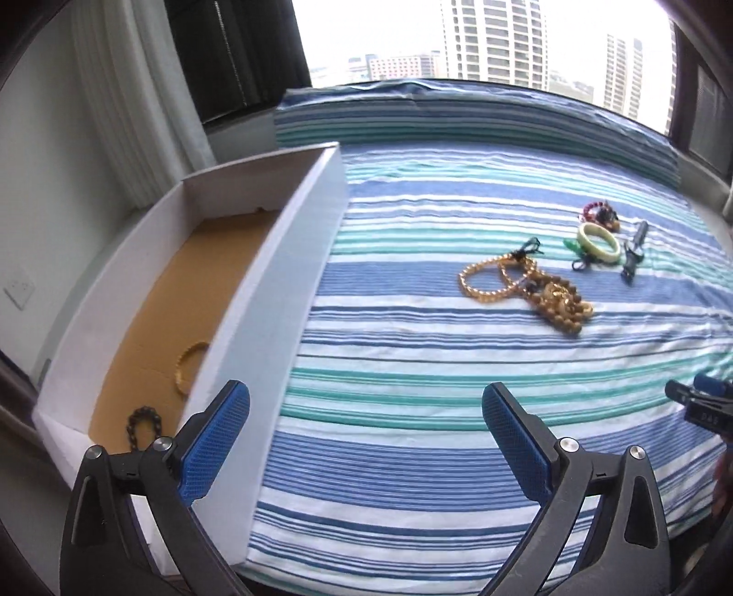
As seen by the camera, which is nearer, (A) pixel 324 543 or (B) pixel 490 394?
(B) pixel 490 394

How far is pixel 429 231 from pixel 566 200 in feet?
0.937

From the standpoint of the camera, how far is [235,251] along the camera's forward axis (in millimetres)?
399

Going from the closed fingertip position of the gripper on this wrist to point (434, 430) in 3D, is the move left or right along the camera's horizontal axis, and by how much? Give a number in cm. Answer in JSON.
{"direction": "right", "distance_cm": 5.9}

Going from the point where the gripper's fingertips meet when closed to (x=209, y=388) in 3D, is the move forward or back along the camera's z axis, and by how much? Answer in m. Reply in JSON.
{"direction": "forward", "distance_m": 0.031}

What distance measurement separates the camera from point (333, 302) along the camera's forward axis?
1.040 ft

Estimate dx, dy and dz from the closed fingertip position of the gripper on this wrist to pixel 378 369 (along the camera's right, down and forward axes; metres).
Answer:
(0.013, 0.027, 0.130)

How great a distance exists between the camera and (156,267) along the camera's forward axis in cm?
38.6

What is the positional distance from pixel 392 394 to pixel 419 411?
29 millimetres

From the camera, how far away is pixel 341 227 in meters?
0.404

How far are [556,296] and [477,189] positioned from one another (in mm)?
252

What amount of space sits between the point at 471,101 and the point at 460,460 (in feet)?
2.228

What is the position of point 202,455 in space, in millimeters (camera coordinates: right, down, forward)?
(-50, 47, 68)

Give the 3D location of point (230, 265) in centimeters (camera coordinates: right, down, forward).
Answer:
(-19.6, -5.5, 37.9)

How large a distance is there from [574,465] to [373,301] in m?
0.267

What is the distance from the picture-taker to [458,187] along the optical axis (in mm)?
434

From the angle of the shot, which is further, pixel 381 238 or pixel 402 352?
pixel 381 238

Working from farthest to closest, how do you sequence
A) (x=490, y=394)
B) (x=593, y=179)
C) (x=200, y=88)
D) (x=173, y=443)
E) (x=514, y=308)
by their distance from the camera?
(x=200, y=88)
(x=593, y=179)
(x=514, y=308)
(x=490, y=394)
(x=173, y=443)

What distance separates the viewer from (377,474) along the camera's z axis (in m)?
0.200

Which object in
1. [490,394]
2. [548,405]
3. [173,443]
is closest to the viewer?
[173,443]

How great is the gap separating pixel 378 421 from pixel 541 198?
43.8 centimetres

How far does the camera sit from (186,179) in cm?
40.5

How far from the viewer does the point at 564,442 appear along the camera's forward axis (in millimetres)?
62

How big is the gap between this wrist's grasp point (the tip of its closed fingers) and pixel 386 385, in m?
0.126

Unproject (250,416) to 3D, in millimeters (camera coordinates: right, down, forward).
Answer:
(-91, 91, 201)

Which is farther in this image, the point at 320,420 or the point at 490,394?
the point at 320,420

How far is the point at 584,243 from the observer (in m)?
0.307
